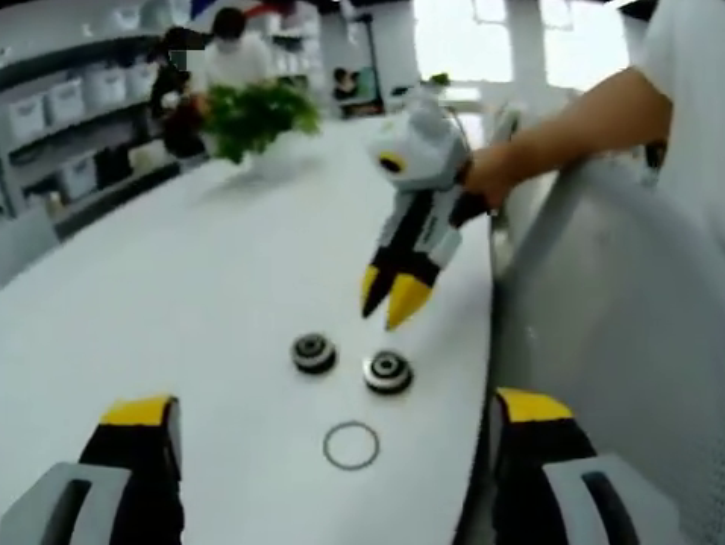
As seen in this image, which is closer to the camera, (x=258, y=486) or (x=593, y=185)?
(x=258, y=486)

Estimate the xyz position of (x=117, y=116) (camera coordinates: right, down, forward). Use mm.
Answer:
(-2033, -1294, 1887)

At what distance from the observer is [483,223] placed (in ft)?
1.71

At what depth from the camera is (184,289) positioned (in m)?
0.44

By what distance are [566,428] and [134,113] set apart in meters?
3.15

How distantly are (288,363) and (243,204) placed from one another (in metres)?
0.54

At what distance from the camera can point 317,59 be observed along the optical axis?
3825 millimetres

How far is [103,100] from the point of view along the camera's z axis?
1377 mm

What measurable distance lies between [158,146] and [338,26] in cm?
369.6

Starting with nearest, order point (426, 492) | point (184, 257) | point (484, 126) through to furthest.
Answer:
1. point (426, 492)
2. point (184, 257)
3. point (484, 126)

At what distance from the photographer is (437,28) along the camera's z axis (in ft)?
12.49

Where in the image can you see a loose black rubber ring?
(351,447)

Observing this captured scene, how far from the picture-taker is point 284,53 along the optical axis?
3.21m

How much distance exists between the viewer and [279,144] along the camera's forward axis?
0.84 metres

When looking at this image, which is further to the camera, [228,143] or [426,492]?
[228,143]

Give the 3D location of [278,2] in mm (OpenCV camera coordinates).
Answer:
(-972, -3416, 2925)

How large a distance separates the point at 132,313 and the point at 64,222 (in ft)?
7.69

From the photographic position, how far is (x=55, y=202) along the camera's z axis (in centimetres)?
130.1

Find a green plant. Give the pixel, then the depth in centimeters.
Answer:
(258, 111), 74.5 centimeters
